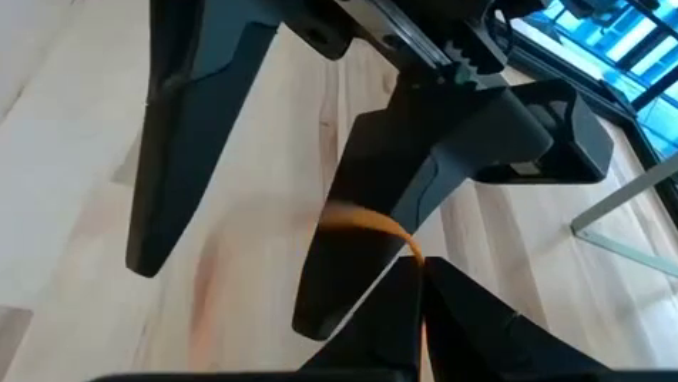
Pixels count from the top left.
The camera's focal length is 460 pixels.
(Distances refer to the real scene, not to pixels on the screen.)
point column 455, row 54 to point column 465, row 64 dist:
0.5 cm
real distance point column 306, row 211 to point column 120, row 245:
10.5 cm
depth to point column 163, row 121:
8.7 cm
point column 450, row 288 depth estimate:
8.4 cm
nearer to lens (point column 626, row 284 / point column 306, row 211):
point column 306, row 211
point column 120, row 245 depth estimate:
22.3 cm
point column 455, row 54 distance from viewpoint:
12.5 cm
